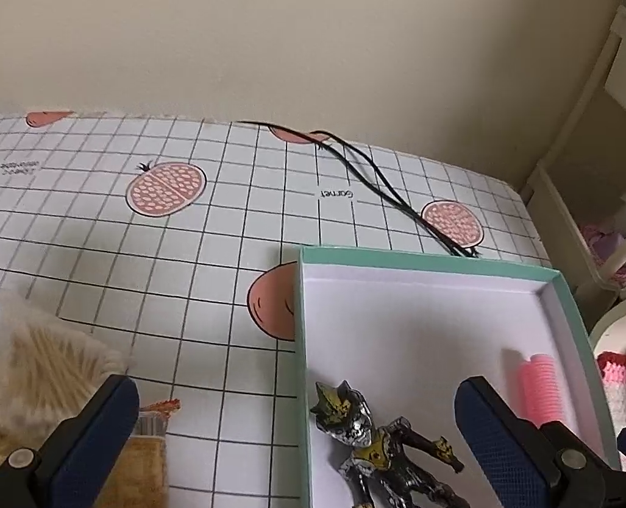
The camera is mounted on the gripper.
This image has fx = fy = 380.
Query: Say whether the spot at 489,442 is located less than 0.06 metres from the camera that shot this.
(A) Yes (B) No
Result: B
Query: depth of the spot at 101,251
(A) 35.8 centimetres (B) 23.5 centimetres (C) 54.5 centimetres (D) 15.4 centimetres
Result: B
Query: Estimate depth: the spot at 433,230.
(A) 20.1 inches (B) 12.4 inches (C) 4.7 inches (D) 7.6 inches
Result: B
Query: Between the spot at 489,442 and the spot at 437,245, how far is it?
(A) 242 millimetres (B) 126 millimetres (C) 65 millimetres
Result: A
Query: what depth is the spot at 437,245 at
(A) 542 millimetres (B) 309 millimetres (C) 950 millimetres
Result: B
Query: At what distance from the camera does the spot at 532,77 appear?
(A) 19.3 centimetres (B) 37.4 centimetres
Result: B
